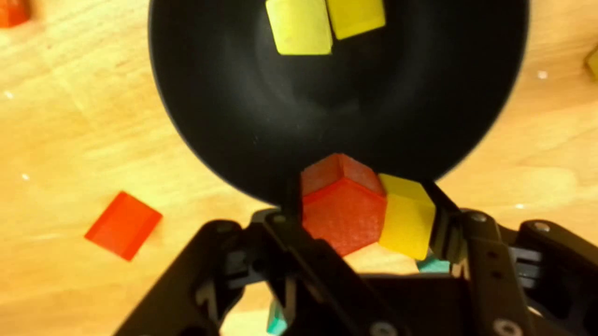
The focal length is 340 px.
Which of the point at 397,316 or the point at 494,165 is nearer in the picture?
the point at 397,316

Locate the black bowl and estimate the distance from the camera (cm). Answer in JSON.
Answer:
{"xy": [326, 108], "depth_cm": 23.3}

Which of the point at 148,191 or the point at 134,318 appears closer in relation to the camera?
the point at 134,318

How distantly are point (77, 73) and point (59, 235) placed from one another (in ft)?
0.551

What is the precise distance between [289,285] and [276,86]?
0.154m

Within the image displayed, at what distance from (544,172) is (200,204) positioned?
27.1 cm

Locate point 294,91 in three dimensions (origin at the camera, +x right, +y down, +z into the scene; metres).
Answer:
(-0.004, -0.052, 0.229)

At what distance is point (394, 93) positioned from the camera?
215 millimetres

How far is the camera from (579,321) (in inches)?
3.94

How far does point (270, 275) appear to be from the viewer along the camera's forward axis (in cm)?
12.0

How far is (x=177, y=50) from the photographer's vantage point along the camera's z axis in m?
0.178

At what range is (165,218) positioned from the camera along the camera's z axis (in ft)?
0.986

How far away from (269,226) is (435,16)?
5.92 inches

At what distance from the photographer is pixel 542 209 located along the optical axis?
276 mm

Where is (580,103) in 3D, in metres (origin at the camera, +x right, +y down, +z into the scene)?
(0.186, -0.044, 0.228)

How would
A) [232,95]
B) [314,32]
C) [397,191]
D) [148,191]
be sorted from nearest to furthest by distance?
[397,191] → [314,32] → [232,95] → [148,191]

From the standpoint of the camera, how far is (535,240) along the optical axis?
113 millimetres

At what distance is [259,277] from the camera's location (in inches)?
4.70
